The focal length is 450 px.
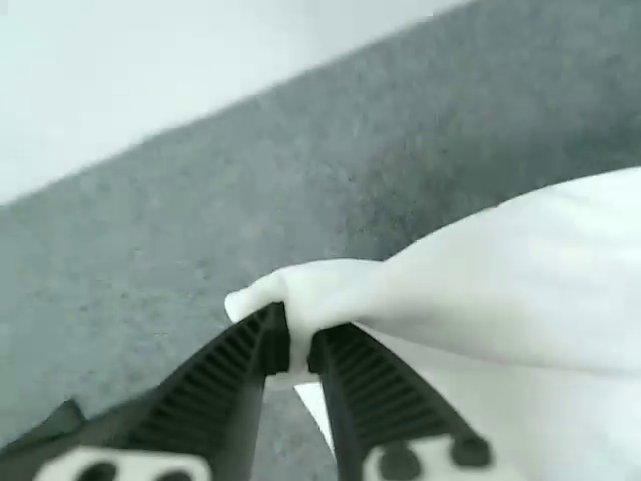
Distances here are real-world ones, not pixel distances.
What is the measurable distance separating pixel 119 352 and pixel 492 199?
0.296m

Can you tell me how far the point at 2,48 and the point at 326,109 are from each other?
8.66 inches

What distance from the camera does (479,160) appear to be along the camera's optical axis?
1.072 feet

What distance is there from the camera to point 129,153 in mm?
392

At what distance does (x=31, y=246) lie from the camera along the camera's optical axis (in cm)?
38.7

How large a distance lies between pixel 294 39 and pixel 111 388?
0.971 feet

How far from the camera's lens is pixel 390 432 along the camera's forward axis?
8.5cm

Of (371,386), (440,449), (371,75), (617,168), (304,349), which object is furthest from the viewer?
(371,75)

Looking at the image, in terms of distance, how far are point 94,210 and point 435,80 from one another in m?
0.298

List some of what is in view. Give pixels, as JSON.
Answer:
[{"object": "white shirt", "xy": [501, 291]}]

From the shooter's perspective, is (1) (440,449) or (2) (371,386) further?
(2) (371,386)

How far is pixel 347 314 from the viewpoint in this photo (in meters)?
0.130

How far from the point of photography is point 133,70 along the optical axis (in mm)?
326

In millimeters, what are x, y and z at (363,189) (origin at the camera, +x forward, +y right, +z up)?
(339, 33, 39)

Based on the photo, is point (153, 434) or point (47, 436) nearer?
point (153, 434)

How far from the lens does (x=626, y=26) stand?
0.330 meters

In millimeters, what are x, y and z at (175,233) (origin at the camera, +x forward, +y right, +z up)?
(362, -114, 6)

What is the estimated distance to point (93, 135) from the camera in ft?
1.212
